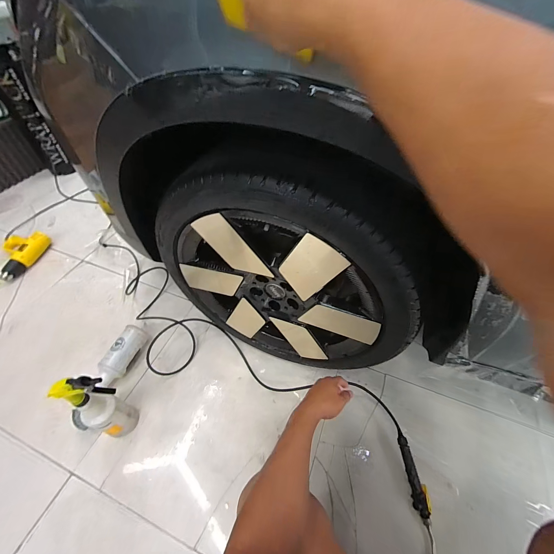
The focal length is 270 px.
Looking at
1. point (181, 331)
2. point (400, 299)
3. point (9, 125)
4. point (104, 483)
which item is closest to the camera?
point (400, 299)

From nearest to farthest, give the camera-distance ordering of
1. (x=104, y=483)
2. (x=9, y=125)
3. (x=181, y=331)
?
(x=104, y=483) → (x=181, y=331) → (x=9, y=125)

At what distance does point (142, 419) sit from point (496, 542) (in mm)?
963

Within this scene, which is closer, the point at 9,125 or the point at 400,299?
the point at 400,299

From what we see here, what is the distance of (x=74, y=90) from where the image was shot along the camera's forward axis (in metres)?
0.543

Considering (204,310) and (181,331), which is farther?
(181,331)

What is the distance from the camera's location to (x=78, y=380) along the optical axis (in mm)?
552

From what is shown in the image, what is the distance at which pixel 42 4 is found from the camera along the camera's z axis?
17.22 inches

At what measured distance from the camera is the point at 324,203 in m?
0.415

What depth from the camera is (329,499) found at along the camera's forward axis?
2.282ft

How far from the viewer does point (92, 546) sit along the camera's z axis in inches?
26.49

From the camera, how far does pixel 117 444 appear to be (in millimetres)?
775

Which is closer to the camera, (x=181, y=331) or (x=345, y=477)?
(x=345, y=477)

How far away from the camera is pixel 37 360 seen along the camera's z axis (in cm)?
95.9

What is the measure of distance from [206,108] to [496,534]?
3.468 ft

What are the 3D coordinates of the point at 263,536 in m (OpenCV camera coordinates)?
(-0.018, 0.363, 0.372)

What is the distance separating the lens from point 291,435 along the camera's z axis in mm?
467

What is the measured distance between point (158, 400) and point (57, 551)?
0.384 m

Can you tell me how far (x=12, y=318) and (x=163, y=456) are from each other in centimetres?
81.7

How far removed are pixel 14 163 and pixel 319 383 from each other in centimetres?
199.3

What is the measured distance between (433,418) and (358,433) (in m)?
0.232

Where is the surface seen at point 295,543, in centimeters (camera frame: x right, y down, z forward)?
(2.6, 38.2, 38.1)

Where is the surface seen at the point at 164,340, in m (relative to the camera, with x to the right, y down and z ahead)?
(-0.398, 0.223, 0.942)
